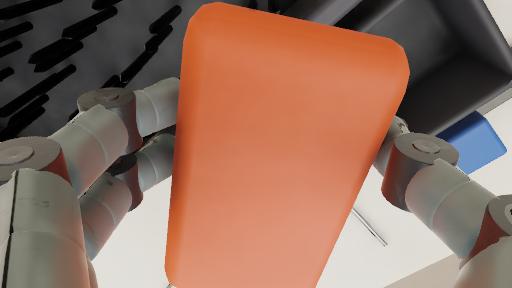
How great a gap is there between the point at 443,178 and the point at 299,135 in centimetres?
4.0

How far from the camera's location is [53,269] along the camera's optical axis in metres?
0.050

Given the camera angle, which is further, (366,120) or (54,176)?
(366,120)

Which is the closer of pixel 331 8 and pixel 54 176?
pixel 54 176

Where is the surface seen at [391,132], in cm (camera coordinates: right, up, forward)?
(4.4, 0.4, 11.2)

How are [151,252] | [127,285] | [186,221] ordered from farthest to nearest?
1. [127,285]
2. [151,252]
3. [186,221]

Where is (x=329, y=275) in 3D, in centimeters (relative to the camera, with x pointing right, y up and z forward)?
(11.3, -20.2, 52.6)

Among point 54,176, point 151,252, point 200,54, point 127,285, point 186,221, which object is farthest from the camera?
point 127,285

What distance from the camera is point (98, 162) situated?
87mm

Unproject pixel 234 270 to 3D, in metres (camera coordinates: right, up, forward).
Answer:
(-0.008, -0.050, 0.135)

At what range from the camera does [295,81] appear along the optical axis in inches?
3.67

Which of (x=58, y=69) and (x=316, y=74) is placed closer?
(x=316, y=74)

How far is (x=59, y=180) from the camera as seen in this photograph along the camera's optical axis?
2.76 inches

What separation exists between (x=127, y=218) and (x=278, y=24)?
0.445m

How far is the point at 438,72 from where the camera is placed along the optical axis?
334mm

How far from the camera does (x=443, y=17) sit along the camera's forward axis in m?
0.315

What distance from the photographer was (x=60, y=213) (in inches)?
2.43

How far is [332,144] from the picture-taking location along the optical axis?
0.103 m

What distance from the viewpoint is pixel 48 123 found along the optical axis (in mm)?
361

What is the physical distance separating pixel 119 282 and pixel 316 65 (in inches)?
22.37

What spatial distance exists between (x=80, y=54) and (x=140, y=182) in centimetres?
25.9

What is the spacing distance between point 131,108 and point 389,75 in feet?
0.241

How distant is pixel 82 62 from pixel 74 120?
10.86 inches
